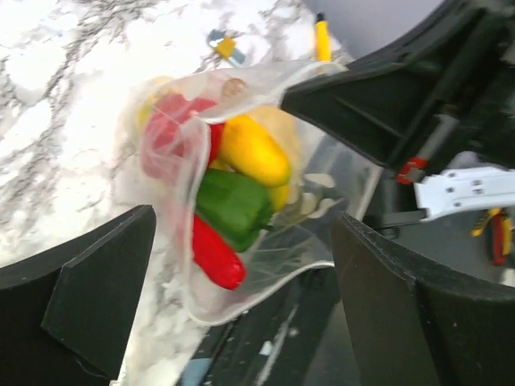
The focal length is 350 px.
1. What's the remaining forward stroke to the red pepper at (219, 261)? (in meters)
approx. 0.047 meters
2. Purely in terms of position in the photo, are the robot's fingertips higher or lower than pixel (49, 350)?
higher
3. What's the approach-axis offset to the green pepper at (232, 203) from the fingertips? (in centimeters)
approx. 10.9 centimeters
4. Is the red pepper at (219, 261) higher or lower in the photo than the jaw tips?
lower
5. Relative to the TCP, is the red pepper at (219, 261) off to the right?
no
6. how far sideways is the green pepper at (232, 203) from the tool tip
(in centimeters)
left by 1.4 centimeters
